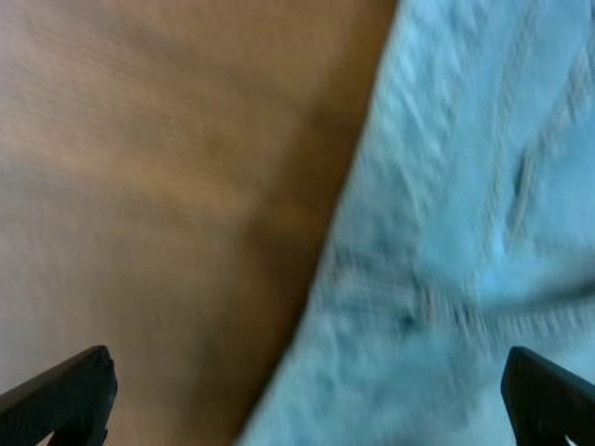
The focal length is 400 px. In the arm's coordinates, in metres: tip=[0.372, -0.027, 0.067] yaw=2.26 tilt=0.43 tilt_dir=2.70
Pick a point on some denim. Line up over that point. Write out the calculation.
Denim: at (518, 239)
Spot straight below the gripper: (236, 256)
Gap right in the picture ~ 0.160 m
Gap up in the picture ~ -0.012 m (measured parallel to the ground, though from here the point appears above the landing spot)
Picture right, in the arm's axes = (cos(yaw), sin(yaw)) = (cos(2.26), sin(2.26)) = (-0.636, 0.772)
Picture up, in the arm's axes = (-sin(yaw), cos(yaw)) = (-0.772, -0.636)
Move = gap right * picture right + gap up * picture up = 0.160 * (-0.636, 0.772) + (-0.012) * (-0.772, -0.636) = (-0.092, 0.131) m
Goal = tip + move = (0.372, -0.027) + (-0.092, 0.131) = (0.280, 0.104) m
Length of the move = sqrt((-0.092)**2 + 0.131**2) = 0.160 m
Lined up to begin with (within 0.02 m)? 0.160 >= 0.02, so no
